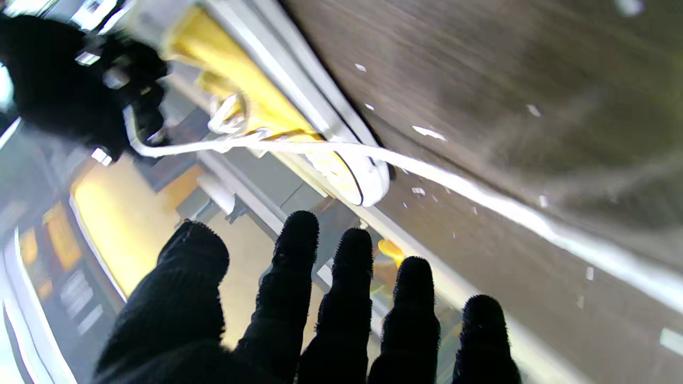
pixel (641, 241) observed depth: 11.3 centimetres
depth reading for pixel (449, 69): 11.7 centimetres
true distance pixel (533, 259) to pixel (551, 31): 19.2 centimetres
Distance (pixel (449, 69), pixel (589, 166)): 6.3 centimetres
